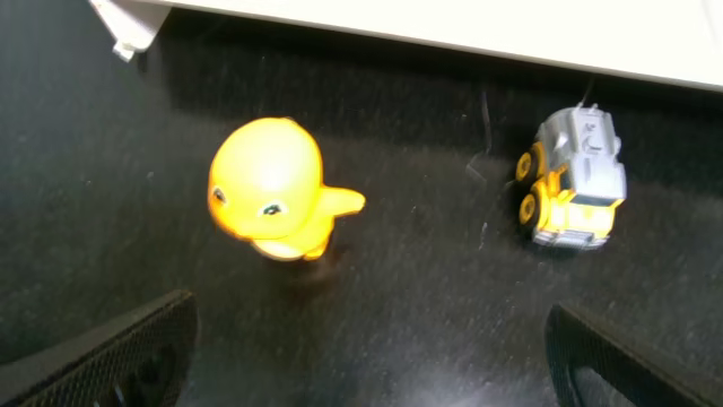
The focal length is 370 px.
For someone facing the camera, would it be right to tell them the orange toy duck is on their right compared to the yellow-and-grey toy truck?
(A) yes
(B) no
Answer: A
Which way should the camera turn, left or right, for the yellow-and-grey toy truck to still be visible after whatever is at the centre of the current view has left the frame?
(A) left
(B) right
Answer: B
